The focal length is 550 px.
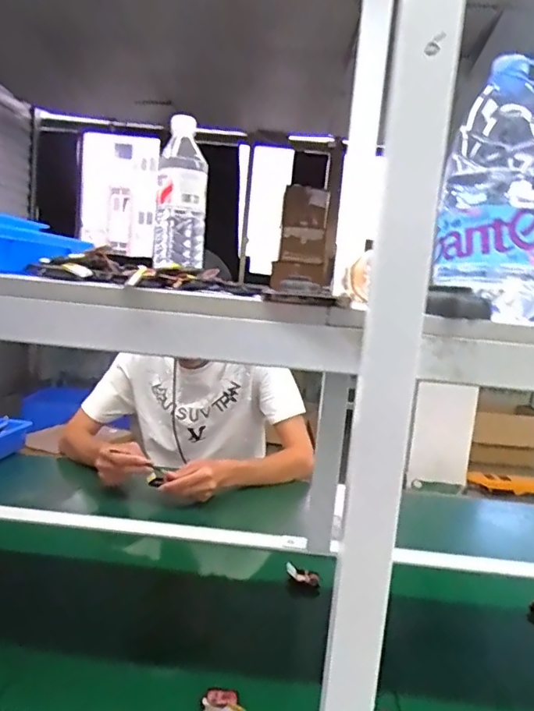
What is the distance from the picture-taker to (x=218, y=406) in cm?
124.7

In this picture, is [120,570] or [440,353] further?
[120,570]

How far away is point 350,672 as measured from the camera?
0.454 m

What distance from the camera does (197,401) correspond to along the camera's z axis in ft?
4.064

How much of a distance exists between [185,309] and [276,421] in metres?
0.761

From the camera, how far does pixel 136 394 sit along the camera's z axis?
129.3 cm

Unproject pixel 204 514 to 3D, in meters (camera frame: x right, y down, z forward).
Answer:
(-0.125, 0.321, 1.109)

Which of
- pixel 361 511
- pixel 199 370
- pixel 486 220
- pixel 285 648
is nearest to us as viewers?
pixel 361 511

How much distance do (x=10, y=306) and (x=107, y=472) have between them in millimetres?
606

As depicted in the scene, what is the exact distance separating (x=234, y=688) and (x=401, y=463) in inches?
13.15

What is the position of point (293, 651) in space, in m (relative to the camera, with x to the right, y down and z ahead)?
(0.038, 0.418, 0.778)

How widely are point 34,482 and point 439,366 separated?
92.4cm

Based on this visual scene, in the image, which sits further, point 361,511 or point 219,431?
point 219,431

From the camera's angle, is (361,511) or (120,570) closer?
(361,511)

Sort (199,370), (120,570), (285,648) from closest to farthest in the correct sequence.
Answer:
(285,648) < (120,570) < (199,370)

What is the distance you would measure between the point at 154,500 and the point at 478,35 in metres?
2.003

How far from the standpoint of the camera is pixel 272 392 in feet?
3.943

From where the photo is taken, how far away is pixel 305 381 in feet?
3.891

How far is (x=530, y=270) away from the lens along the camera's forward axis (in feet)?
1.657

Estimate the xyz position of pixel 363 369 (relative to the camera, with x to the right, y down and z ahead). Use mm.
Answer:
(78, 11, 447)

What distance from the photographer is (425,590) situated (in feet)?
2.832

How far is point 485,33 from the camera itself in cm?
203.2

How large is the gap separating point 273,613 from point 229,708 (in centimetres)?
26.7
